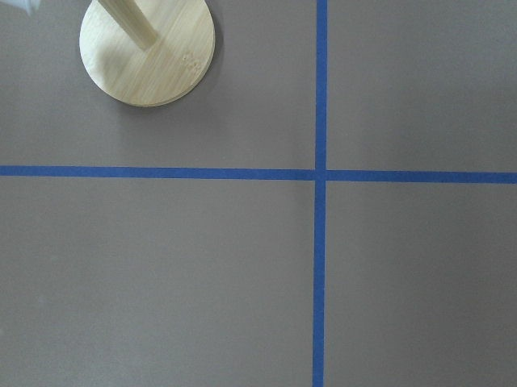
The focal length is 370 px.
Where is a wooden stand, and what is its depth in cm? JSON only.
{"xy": [148, 48], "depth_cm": 34.9}
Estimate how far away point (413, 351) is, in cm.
33.9
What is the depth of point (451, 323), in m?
0.338
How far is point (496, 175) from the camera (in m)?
0.339
